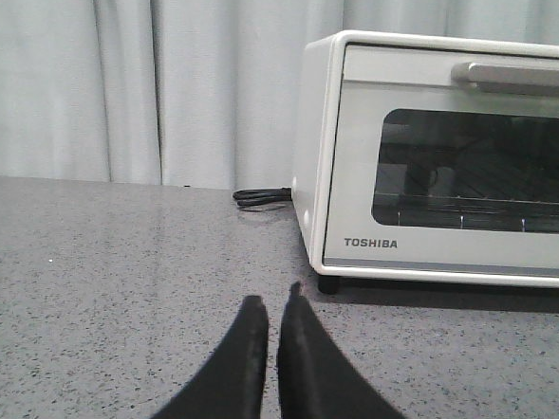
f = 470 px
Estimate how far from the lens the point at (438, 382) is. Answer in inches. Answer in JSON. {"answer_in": 11}
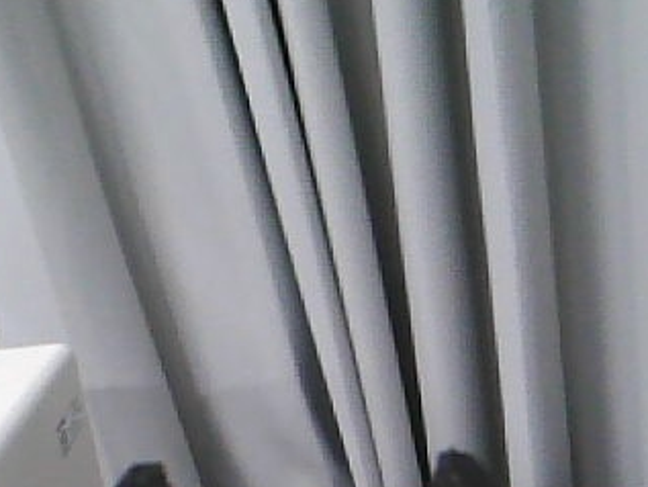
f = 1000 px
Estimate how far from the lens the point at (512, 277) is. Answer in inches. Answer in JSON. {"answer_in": 27}
